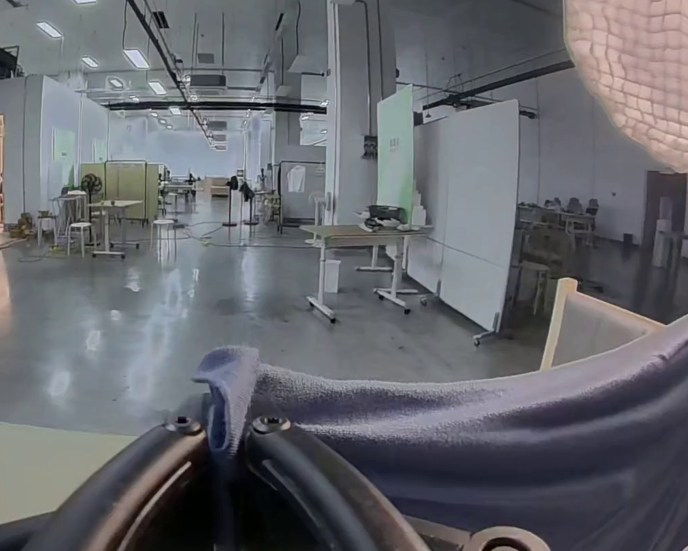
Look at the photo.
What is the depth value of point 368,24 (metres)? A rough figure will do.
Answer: 5.51 m
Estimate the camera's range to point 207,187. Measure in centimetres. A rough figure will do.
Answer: 670 cm
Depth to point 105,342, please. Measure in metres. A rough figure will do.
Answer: 2.34 m
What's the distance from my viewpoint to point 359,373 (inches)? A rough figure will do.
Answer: 95 in
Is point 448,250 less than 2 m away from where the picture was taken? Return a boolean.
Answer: false
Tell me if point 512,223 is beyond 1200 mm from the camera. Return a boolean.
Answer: true
